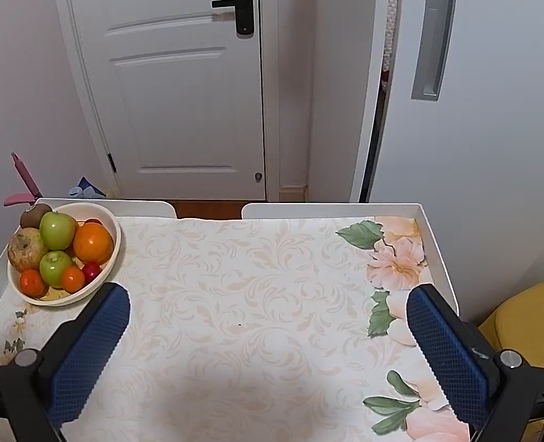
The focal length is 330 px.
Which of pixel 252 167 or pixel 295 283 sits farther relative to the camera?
pixel 252 167

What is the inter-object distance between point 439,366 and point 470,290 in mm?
909

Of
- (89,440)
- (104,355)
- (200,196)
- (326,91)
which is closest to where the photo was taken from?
(104,355)

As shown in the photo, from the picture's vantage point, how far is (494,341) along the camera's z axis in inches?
26.16

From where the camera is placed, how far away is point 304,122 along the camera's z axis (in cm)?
131.4

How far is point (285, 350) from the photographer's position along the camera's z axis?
1.158 feet

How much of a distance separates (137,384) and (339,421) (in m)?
0.22

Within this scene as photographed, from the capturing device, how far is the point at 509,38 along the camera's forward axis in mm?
338

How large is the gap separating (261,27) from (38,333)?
1.12 meters

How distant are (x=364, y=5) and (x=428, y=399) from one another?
505 mm

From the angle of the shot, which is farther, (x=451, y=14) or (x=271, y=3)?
(x=271, y=3)

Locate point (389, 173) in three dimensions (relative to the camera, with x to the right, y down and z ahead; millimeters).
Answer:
(196, -76, 520)

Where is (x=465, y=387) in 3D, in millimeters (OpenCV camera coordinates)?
(51, 45, 68)

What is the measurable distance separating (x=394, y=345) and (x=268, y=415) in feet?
0.54

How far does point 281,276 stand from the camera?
1.405ft

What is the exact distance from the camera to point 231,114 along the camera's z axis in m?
1.29

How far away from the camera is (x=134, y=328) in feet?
1.20

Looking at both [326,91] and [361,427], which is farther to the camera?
[326,91]

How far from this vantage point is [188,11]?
98.2 cm

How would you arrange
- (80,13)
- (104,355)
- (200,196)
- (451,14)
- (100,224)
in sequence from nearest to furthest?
1. (104,355)
2. (451,14)
3. (100,224)
4. (80,13)
5. (200,196)

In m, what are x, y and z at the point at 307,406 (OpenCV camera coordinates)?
(0.038, 0.194, 0.305)

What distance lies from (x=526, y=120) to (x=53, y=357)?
2.163 feet

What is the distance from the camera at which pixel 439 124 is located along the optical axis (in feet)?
1.48
